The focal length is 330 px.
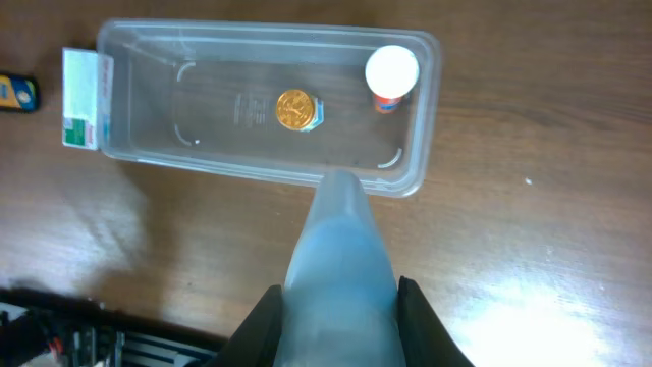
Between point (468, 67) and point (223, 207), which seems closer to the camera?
point (468, 67)

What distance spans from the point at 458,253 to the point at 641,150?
20.2 cm

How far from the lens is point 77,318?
0.468 m

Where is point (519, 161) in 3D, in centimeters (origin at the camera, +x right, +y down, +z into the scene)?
(20.8, -2.2, 34.8)

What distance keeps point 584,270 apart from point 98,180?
61.4 centimetres

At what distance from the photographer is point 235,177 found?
0.420 m

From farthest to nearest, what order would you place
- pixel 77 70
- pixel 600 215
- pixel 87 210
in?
pixel 87 210
pixel 77 70
pixel 600 215

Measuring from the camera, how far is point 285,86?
39.2cm

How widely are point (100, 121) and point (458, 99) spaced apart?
0.377 meters

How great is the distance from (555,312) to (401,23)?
0.356 m

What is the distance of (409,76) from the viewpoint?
9.07 inches

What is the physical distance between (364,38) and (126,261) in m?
0.439

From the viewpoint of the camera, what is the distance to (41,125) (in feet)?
1.558

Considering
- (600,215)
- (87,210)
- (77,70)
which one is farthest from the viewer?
(87,210)

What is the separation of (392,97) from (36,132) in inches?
20.82

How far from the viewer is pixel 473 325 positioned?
1.241 ft

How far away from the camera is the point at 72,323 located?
46.0 cm

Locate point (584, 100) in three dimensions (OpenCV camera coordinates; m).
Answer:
(0.263, -0.082, 0.330)

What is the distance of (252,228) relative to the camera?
16.65 inches

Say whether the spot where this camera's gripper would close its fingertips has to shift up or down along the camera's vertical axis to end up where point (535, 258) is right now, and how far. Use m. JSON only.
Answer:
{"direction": "down", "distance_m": 0.048}

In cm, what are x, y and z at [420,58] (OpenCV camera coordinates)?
(7.9, -10.1, 26.8)

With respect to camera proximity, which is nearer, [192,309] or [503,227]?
[503,227]

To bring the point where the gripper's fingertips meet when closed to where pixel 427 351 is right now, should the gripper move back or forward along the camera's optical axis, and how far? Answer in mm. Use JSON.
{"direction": "back", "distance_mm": 35}

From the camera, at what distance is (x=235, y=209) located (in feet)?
1.394

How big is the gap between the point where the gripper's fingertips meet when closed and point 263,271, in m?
0.350

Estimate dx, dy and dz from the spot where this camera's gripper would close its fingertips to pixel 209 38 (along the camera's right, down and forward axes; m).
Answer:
(-0.110, -0.174, 0.223)

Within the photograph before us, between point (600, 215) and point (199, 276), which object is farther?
point (199, 276)
